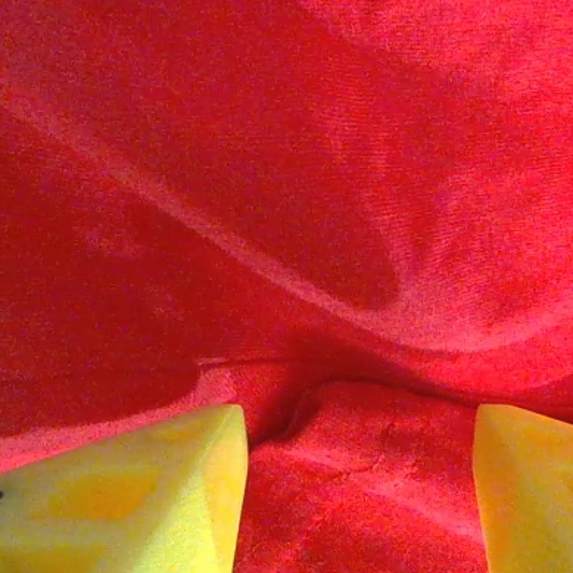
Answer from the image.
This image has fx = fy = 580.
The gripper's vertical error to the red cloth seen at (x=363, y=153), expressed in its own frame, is 4.3 centimetres up.
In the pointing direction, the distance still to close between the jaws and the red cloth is 1.4 centimetres.
